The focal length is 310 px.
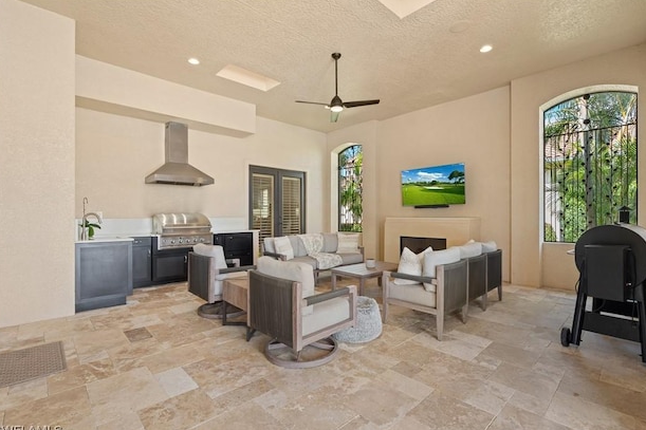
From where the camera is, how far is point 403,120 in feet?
23.1

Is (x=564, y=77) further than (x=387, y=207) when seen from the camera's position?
No

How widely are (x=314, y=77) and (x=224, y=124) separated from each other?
2044 mm

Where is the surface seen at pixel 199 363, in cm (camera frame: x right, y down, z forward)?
(-102, 123, 258)

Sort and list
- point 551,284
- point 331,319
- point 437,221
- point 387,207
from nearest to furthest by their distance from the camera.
point 331,319
point 551,284
point 437,221
point 387,207

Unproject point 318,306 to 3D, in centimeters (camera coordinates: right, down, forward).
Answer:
(-3, 79, 265)

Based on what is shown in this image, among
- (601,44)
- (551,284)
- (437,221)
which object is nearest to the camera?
(601,44)

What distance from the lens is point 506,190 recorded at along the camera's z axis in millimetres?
5497

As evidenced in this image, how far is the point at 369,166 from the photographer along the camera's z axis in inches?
298

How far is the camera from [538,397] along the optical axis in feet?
6.79

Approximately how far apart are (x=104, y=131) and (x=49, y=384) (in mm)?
4333

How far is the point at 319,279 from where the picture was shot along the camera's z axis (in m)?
5.67

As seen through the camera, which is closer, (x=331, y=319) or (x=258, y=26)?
(x=331, y=319)

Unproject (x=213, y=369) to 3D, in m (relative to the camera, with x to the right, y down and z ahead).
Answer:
(-0.88, 1.23, 2.48)

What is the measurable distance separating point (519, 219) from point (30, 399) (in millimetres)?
6249

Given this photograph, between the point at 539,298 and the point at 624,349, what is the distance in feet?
5.49

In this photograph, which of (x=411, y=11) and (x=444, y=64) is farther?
(x=444, y=64)

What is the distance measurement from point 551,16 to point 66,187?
5.94 meters

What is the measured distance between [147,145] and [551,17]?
246 inches

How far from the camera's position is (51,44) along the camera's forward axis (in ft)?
12.1

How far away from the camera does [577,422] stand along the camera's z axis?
182 cm

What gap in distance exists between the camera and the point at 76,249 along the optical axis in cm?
391

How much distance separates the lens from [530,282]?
511cm
